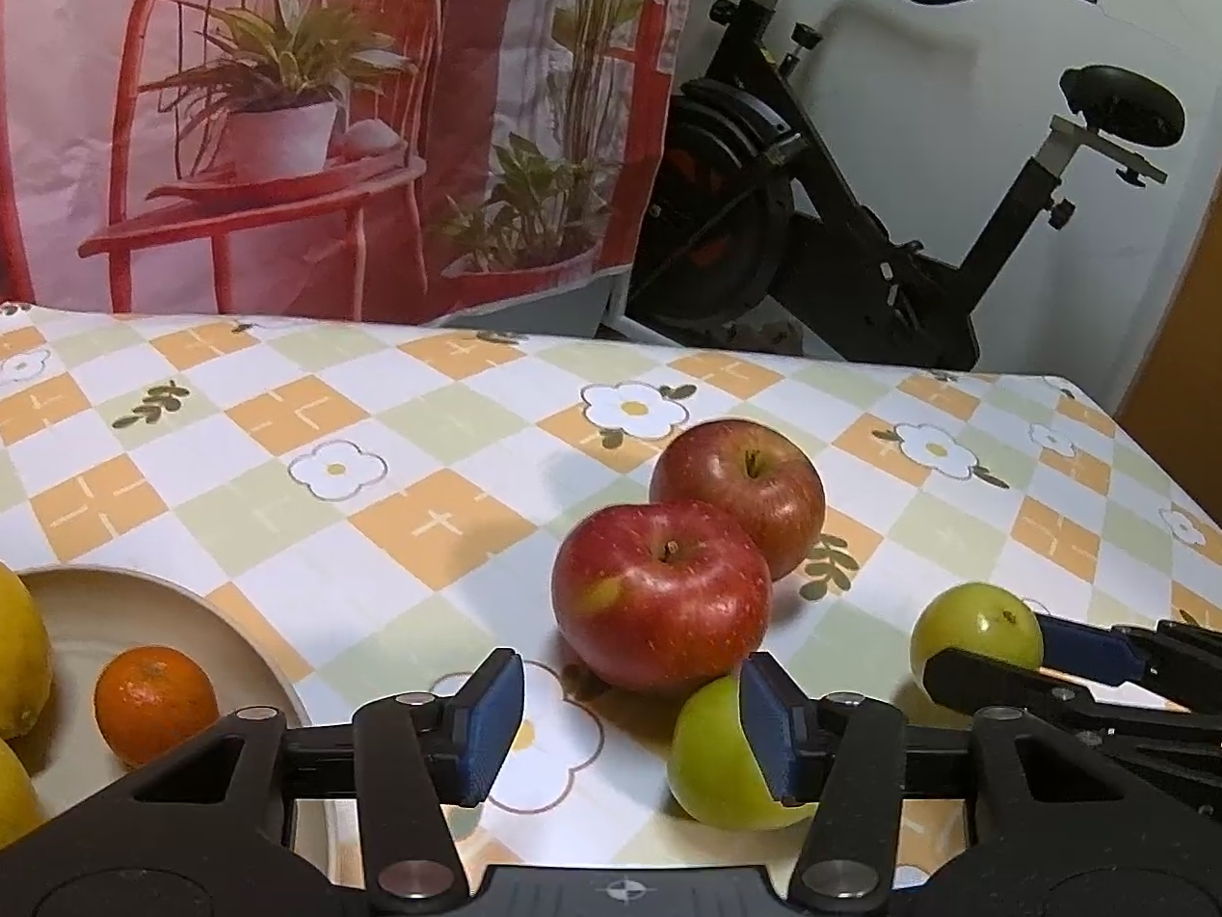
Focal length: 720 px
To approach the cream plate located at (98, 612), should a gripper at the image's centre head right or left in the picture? Left
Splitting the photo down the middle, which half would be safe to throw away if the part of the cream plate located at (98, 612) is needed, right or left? Right
